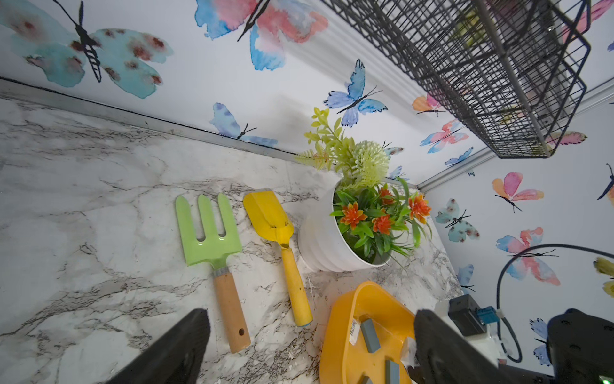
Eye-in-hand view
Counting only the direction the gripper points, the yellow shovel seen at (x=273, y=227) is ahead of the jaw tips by 20.6 cm.
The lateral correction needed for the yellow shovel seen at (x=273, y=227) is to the left.
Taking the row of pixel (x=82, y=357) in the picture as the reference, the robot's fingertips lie above it.
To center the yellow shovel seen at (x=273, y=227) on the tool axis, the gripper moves 5.4 cm to the left and 9.8 cm down.
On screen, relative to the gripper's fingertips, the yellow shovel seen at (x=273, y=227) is higher.
